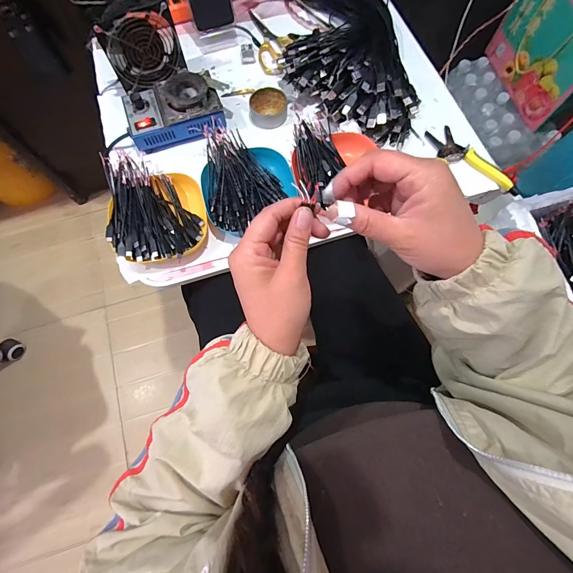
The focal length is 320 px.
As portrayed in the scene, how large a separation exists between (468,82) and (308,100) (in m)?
0.718

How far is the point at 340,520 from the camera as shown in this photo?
8.24 inches

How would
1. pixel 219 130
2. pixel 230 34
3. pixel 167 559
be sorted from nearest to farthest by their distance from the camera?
pixel 167 559 → pixel 219 130 → pixel 230 34

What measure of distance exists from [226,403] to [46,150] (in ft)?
3.316

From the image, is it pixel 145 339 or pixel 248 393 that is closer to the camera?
pixel 248 393

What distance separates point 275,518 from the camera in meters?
0.217

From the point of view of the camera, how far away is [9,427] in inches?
35.15

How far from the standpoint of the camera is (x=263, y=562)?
178 millimetres

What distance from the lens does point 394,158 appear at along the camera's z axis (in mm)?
226

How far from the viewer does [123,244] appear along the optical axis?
440 millimetres

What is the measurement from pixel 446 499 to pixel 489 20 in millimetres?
1137

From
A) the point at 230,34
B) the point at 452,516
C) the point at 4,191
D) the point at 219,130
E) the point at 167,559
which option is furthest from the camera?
the point at 4,191

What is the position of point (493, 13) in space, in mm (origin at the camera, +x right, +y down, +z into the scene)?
(530, -701, 822)

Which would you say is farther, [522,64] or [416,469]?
[522,64]

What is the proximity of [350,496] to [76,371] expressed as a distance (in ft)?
3.164

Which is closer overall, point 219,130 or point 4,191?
point 219,130

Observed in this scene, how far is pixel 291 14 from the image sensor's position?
634 millimetres

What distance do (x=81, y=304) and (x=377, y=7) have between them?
1.042m

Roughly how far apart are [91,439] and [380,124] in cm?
103.0

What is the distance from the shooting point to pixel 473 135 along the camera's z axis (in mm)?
531

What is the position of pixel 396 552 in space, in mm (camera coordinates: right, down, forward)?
(63, 151, 182)

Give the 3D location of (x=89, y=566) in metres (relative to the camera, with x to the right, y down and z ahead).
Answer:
(-0.152, 0.216, 0.248)

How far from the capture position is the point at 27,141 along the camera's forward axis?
85.1cm
